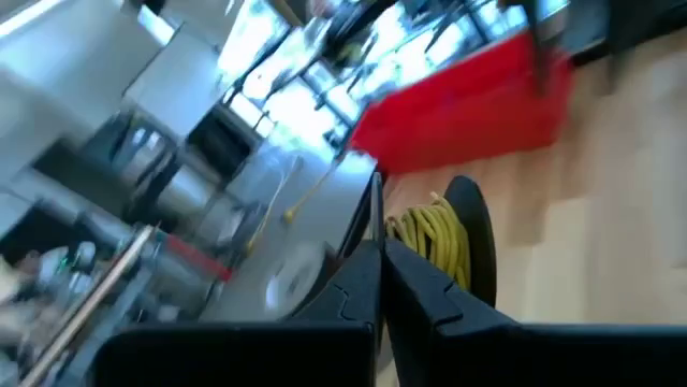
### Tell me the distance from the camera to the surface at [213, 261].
11.0 feet.

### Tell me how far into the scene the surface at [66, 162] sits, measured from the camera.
11.2 feet.

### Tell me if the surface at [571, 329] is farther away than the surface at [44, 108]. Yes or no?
No.

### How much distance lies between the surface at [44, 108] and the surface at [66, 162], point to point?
2.4 feet.

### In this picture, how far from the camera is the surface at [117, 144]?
9.5 feet.

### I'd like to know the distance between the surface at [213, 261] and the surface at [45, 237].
4.6 feet.

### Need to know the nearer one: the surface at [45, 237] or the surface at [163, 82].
The surface at [45, 237].

